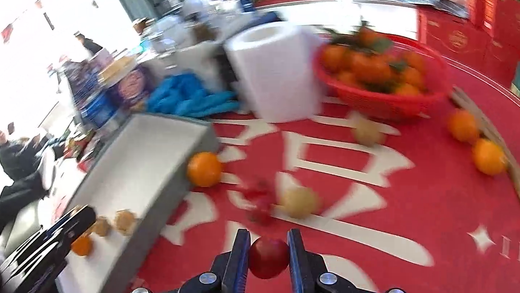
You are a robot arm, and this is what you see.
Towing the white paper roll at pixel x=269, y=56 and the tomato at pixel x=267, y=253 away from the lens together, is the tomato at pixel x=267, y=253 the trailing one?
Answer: yes
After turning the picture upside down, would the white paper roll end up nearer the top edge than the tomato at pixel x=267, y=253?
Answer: no
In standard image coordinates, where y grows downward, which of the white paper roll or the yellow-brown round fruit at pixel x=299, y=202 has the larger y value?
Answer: the yellow-brown round fruit
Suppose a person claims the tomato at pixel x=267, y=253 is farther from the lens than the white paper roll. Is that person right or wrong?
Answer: wrong
